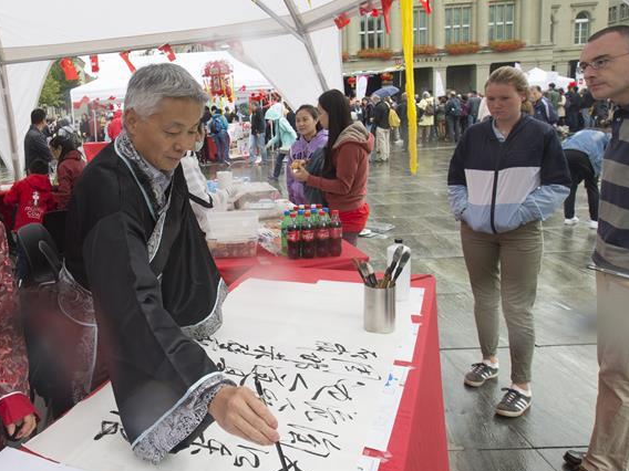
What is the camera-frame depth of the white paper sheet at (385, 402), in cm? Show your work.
Edges: (400, 365), (375, 450)
Real span parallel to the image plane ≈ 22.6 cm
Span in pixels = sqrt((400 - 375)^2 + (450 - 365)^2) = 89 px
Focal length ≈ 550 px
Distance from the camera = focal length * real span / span in pixels = 550 * 22.6 / 89 = 139.7 cm
